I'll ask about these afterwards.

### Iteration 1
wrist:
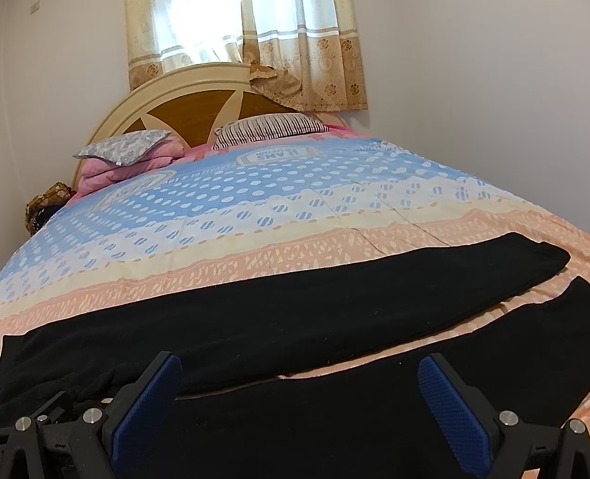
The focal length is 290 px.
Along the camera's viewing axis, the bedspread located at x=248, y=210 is 0.571 metres out.
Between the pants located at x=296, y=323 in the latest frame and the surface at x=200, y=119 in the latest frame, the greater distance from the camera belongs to the surface at x=200, y=119 in the latest frame.
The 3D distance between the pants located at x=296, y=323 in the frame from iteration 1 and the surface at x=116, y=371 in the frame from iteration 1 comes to 0.185 metres.

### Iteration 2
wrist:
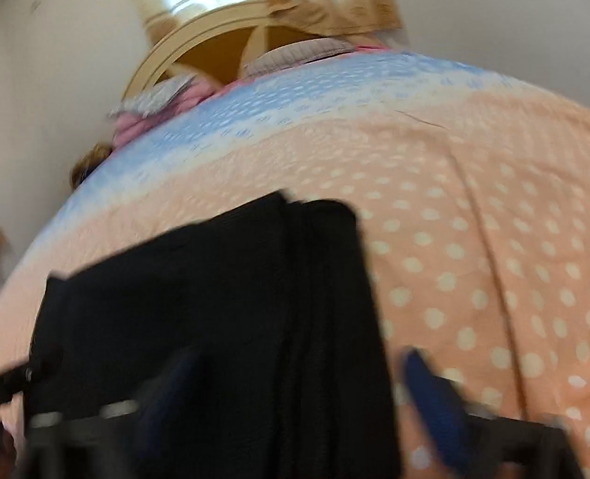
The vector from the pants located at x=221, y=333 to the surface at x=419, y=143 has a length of 0.194 metres.
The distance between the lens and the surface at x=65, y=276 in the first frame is 0.441 metres.
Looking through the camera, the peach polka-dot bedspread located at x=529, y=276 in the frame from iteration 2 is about 0.100 metres away.
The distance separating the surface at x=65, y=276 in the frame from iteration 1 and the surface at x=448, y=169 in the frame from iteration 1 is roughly 0.967 metres.
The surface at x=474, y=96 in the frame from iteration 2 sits 0.329 metres from the camera.
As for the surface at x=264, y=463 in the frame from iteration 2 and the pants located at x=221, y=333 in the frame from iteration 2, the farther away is the pants located at x=221, y=333 in the frame from iteration 2.
